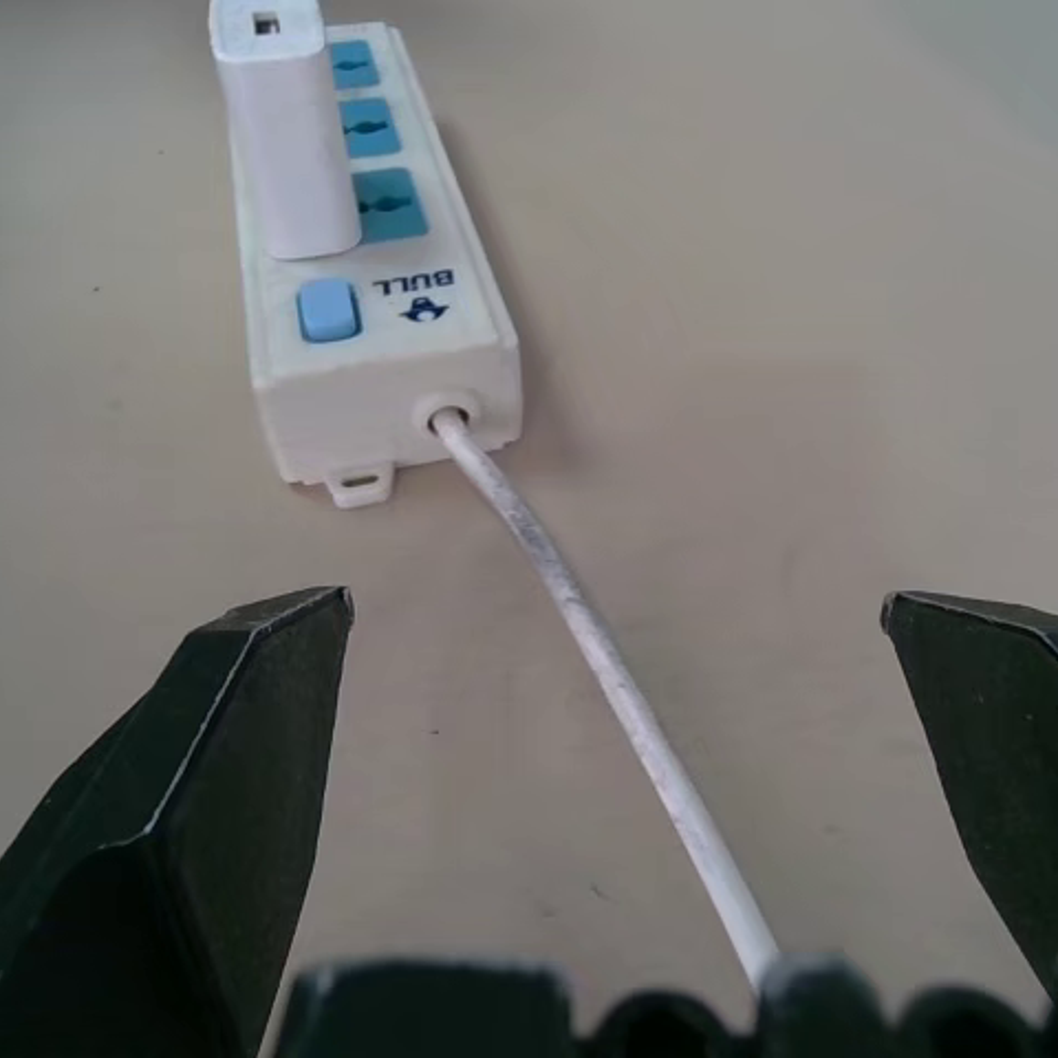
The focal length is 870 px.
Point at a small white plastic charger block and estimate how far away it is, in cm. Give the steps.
Position in the image: (270, 42)
Endpoints: (235, 134), (337, 115)
Apparent size = sqrt((337 - 235)^2 + (134 - 115)^2) = 104 px
Physical size ≈ 2.1 cm
Depth = focal length * physical size / apparent size = 870 * 2.1 / 104 = 17.6 cm
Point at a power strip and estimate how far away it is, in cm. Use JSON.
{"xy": [389, 331], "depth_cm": 18.5}
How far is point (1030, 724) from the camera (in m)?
0.075
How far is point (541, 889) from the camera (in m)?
0.141
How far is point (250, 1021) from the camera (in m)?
0.067
